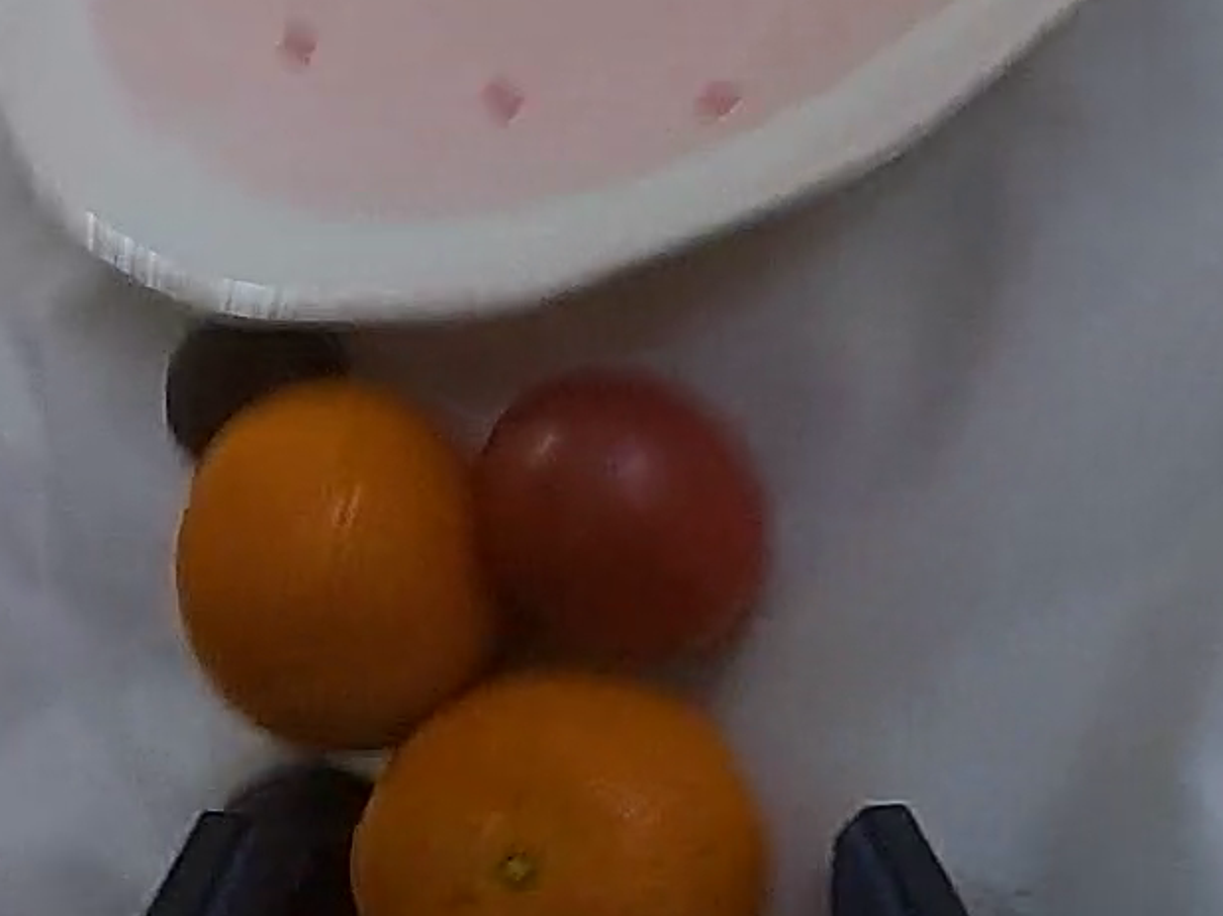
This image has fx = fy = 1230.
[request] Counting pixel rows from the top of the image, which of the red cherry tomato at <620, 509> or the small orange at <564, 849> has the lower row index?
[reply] the red cherry tomato
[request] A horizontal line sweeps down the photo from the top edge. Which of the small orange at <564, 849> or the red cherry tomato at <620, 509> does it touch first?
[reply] the red cherry tomato
